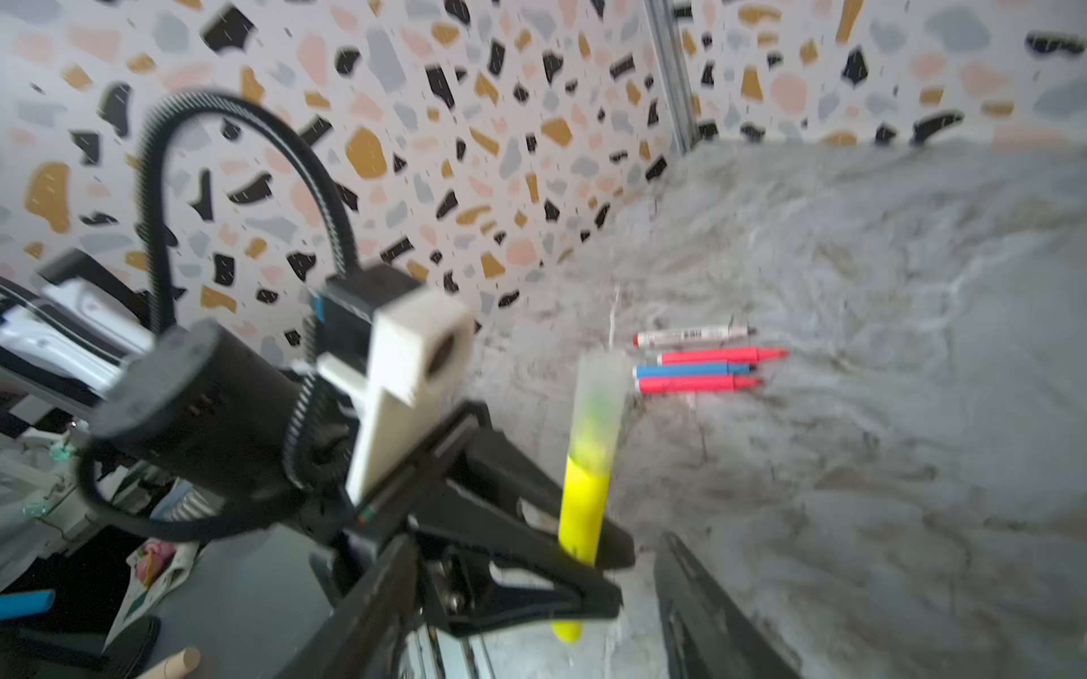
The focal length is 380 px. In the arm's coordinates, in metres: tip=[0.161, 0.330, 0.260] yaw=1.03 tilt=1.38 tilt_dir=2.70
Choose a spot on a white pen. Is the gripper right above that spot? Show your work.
White pen: pixel (694, 336)
Spot straight below the gripper: below the image
Error right in the image ≈ 0.082 m
Error up in the image ≈ 0.287 m
Image right, in the arm's axes = (cos(yaw), sin(yaw)) = (cos(1.03), sin(1.03)) = (0.515, 0.857)
Image up, in the arm's axes = (-sin(yaw), cos(yaw)) = (-0.857, 0.515)
Move = error right × image right + error up × image up = 0.082 × (0.515, 0.857) + 0.287 × (-0.857, 0.515) = (-0.204, 0.218) m
Goal = tip + move = (0.161, 0.330) + (-0.204, 0.218) = (-0.043, 0.548) m
Length of the move = √((-0.204)² + 0.218²) = 0.299 m
Lined up (within 0.02 m)? 0.299 ≥ 0.02, so no
